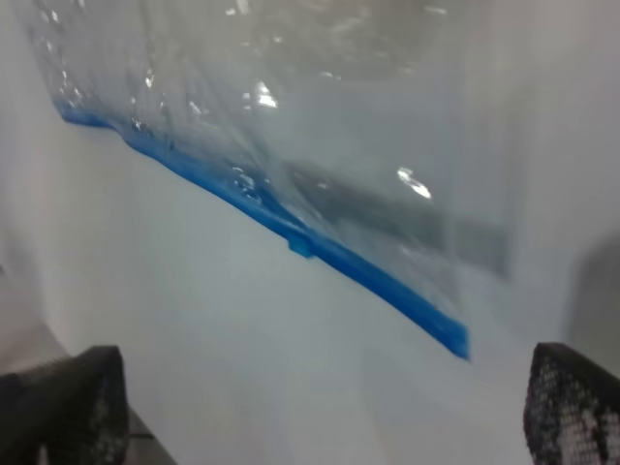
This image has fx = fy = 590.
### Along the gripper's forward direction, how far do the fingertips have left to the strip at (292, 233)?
approximately 8 cm

